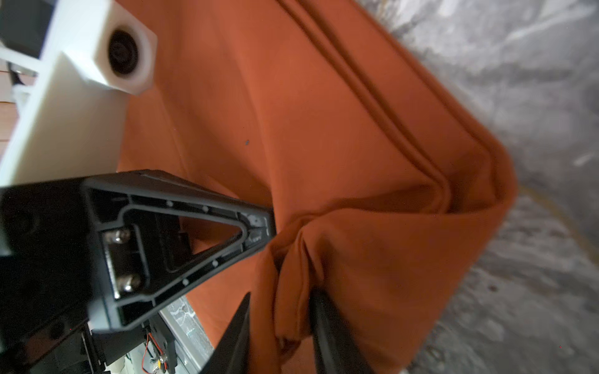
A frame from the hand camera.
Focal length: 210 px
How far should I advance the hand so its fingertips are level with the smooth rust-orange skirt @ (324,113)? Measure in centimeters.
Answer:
1.6 cm.
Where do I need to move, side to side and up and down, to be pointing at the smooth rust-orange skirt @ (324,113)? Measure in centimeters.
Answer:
1.2 cm right, then 7.6 cm up.
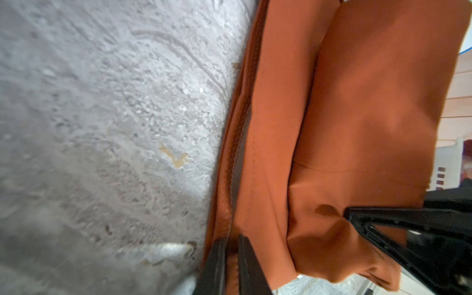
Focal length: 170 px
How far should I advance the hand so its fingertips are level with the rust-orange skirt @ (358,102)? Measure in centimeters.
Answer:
4.5 cm.
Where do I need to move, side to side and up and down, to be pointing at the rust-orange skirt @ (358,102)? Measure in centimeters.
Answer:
8.1 cm right, then 6.5 cm up.
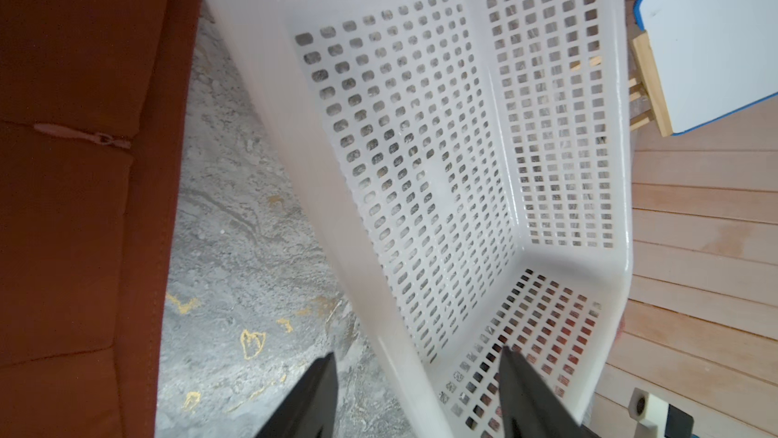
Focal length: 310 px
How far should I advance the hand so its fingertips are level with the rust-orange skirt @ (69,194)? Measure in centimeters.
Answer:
3.9 cm.
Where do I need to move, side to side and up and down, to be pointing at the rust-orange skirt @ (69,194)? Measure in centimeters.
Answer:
13.0 cm left, then 3.4 cm up.
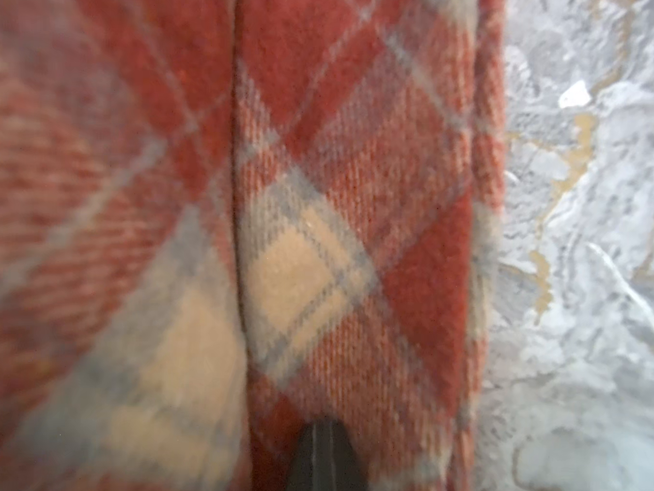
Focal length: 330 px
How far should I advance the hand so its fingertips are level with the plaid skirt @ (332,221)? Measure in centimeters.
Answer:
1.8 cm.
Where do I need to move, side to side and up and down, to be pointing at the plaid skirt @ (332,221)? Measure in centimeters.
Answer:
0.0 cm right, then 5.7 cm up.
